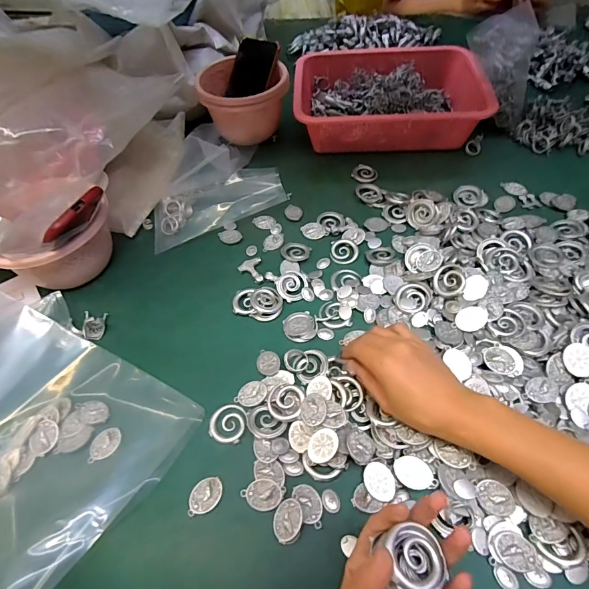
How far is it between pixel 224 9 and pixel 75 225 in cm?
52.9

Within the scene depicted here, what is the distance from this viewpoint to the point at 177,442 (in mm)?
367

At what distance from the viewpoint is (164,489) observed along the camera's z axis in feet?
1.128

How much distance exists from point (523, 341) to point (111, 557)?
16.94 inches

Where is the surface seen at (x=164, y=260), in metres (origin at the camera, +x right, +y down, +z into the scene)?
(-0.177, -0.047, 0.518)

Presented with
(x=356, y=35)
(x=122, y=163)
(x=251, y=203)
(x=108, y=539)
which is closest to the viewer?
(x=108, y=539)

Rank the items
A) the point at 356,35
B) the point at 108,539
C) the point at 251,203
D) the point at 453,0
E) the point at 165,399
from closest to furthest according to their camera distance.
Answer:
the point at 108,539 → the point at 165,399 → the point at 251,203 → the point at 356,35 → the point at 453,0

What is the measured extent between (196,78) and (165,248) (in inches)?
12.14

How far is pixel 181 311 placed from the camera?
1.529 feet

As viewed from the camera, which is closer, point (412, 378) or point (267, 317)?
point (412, 378)

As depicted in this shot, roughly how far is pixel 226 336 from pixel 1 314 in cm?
29.3

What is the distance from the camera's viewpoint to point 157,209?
56.6 centimetres

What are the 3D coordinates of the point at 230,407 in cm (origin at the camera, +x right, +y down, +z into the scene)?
(-6.6, 11.6, 38.8)

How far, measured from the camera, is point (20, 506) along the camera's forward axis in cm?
32.3

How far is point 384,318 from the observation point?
0.440 meters

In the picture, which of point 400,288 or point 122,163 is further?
point 122,163

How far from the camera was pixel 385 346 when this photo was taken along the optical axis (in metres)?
0.340

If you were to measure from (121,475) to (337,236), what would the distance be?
37.0 centimetres

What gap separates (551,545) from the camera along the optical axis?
0.307 m

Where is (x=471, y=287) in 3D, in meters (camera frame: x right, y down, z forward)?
(0.202, -0.008, 0.436)

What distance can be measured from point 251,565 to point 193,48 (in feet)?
2.463

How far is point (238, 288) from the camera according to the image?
0.483 metres

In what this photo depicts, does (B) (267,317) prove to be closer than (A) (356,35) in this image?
Yes
